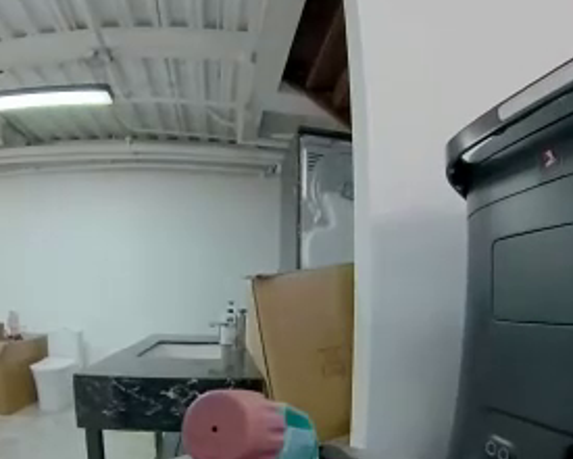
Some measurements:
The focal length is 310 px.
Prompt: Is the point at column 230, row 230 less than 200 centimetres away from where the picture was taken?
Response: No

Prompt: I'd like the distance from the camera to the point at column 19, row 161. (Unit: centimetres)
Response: 282.4

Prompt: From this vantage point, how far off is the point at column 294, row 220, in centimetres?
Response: 167.0

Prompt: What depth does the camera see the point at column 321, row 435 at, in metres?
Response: 0.687

